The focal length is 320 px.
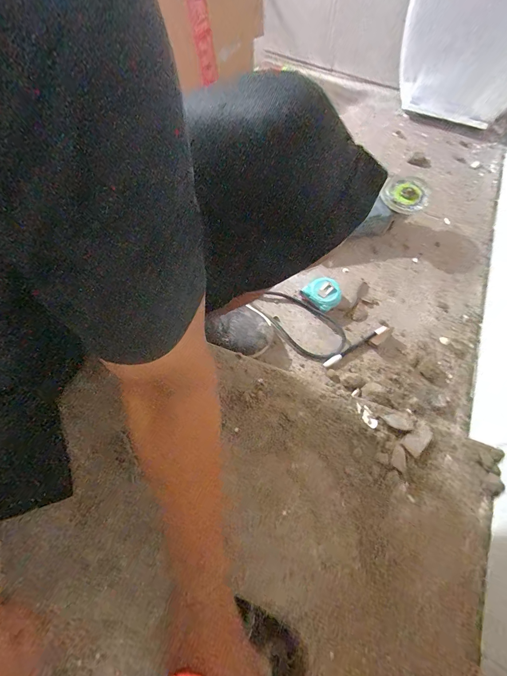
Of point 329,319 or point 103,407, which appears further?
point 329,319

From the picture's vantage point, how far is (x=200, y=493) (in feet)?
1.48

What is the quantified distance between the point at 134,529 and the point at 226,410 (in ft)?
0.65

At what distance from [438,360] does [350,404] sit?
0.782 feet

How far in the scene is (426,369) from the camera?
1.930 ft

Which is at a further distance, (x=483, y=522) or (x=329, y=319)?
(x=329, y=319)

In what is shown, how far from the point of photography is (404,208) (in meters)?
0.66

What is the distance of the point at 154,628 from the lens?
388 millimetres

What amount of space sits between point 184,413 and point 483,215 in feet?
2.58

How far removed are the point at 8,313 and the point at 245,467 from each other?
1.169 feet

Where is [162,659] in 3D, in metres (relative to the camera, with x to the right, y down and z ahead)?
(-0.108, 0.379, 0.374)

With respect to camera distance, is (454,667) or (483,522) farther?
(483,522)

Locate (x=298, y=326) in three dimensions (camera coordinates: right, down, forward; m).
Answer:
(0.089, -0.022, 0.627)

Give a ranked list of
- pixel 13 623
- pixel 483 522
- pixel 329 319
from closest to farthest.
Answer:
pixel 13 623
pixel 483 522
pixel 329 319

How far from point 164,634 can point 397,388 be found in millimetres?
497

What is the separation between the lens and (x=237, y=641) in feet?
1.26

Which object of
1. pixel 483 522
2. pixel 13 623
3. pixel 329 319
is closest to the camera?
pixel 13 623

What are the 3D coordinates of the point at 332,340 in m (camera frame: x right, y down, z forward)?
(0.153, 0.006, 0.617)

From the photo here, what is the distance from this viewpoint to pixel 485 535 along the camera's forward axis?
1.393 ft

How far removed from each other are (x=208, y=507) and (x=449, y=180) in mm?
876

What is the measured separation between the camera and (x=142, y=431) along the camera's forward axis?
45.7cm

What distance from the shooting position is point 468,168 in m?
0.78

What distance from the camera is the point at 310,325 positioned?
2.067ft
